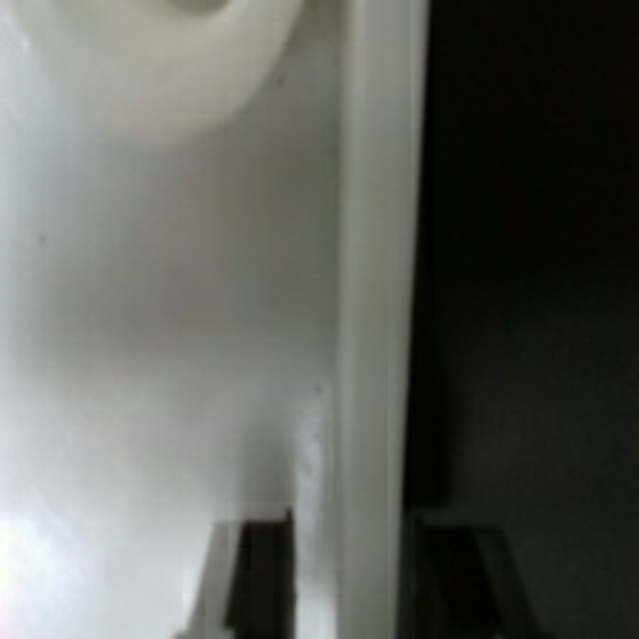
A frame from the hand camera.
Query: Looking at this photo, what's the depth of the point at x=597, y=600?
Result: 10.7 centimetres.
